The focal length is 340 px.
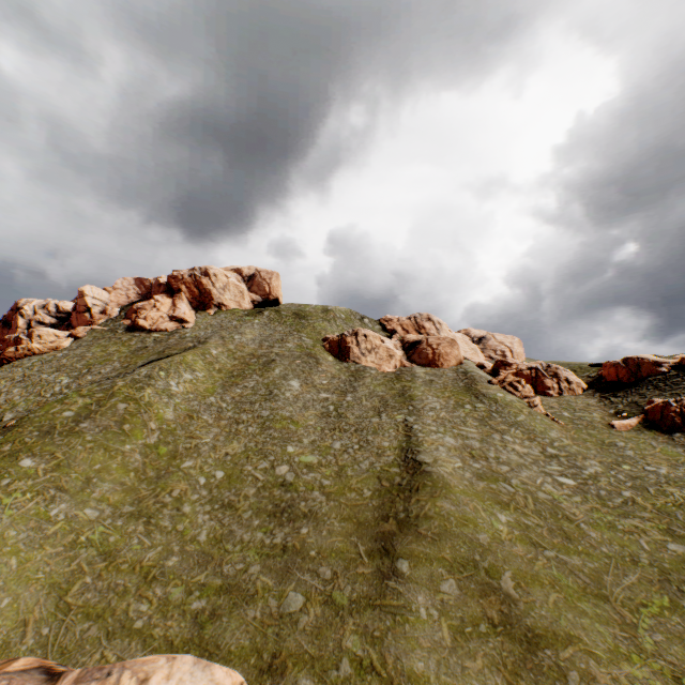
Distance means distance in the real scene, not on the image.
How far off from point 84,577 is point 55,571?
1.66m

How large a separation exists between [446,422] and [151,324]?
60.3 m

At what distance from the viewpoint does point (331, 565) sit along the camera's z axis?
21.3m

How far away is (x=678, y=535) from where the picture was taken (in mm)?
22828

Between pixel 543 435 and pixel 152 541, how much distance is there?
37.4m

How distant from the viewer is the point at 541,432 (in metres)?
37.2

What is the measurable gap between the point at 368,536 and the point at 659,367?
49.5 meters

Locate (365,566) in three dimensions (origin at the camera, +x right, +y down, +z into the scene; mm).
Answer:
(1403, 13667, 20875)

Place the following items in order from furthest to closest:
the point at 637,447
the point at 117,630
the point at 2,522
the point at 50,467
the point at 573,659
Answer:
the point at 637,447 > the point at 50,467 > the point at 2,522 > the point at 117,630 > the point at 573,659

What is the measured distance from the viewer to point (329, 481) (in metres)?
29.8

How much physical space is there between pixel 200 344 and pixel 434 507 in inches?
1945

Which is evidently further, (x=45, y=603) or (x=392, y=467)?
(x=392, y=467)

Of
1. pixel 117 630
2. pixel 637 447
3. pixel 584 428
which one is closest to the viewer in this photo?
pixel 117 630

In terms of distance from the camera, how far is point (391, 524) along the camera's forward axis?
23.9 m

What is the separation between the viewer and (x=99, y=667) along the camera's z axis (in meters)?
14.4

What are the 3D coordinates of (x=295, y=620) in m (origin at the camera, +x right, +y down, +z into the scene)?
(-2.46, 14.69, 18.11)

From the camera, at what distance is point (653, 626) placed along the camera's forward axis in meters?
17.1

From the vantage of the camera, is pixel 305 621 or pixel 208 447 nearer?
pixel 305 621

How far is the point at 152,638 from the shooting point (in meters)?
17.8

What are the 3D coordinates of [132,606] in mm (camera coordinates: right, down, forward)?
(-11926, 14961, 19422)

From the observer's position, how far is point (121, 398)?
37406 mm

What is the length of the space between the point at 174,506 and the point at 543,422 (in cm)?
3854
